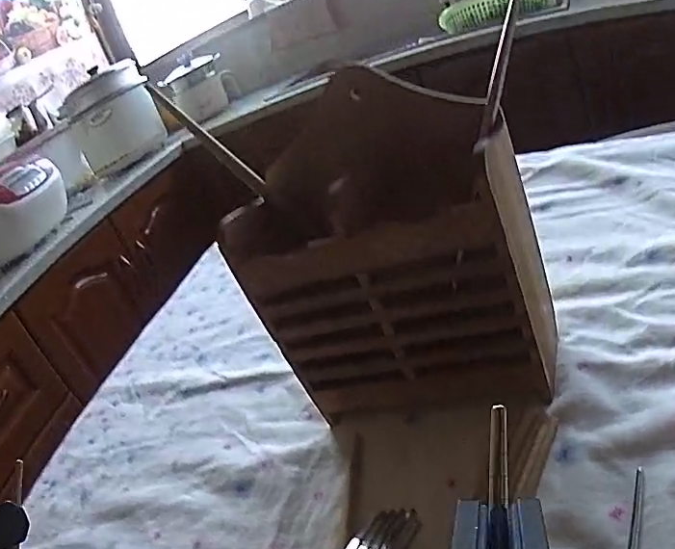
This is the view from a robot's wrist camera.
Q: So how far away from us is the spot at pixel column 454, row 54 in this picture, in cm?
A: 125.9 centimeters
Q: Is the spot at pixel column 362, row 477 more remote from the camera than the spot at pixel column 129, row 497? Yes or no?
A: no
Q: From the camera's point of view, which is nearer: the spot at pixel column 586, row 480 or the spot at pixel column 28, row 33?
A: the spot at pixel column 586, row 480
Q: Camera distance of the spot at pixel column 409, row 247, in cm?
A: 27.0 centimeters
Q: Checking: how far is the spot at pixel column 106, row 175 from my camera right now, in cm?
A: 169.7 centimeters
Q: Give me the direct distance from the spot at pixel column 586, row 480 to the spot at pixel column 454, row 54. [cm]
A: 118.9 centimeters
